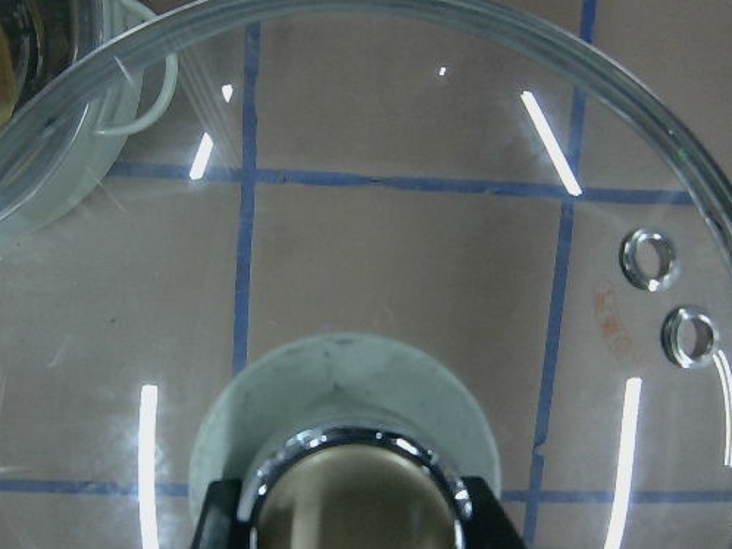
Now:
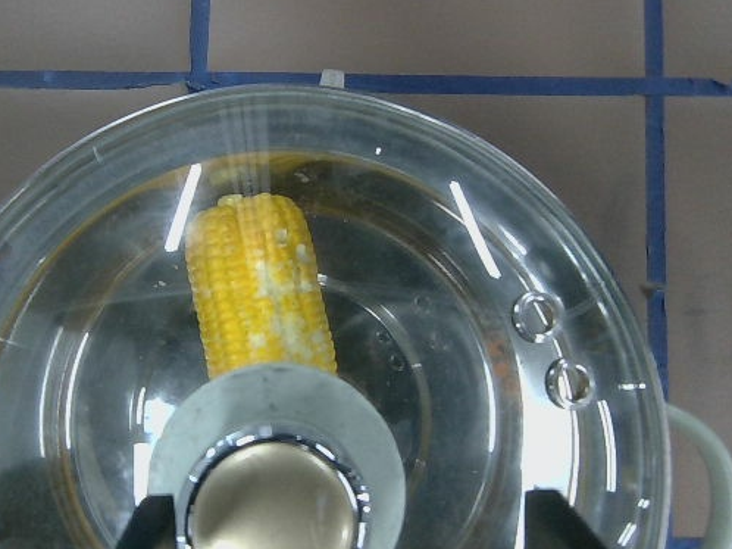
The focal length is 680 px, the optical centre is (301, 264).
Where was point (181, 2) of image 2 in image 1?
out of view
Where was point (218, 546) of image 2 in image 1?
out of view
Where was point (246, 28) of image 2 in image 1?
out of view
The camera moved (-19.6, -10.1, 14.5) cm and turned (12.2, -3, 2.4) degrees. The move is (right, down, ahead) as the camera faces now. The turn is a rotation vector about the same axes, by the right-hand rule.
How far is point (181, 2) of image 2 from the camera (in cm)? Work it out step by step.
In image 1: out of view, so can't triangulate
Depth by eye ≈ 35.7 cm
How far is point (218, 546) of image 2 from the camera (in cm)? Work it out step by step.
In image 1: out of view, so can't triangulate
Depth by eye ≈ 15.3 cm
